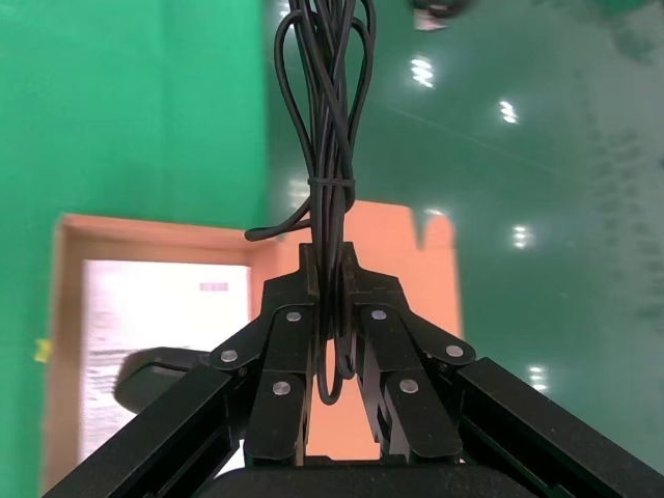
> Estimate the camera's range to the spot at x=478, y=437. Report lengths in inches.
Depth: 3.8 in.
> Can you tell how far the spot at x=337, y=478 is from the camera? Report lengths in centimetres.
It's about 6.6 cm away.
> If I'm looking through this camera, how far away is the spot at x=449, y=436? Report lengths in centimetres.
The depth is 8.0 cm.
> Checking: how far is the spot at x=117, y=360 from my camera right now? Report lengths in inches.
Around 13.4 in.
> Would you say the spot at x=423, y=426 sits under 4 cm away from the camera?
No
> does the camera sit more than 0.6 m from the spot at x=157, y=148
No
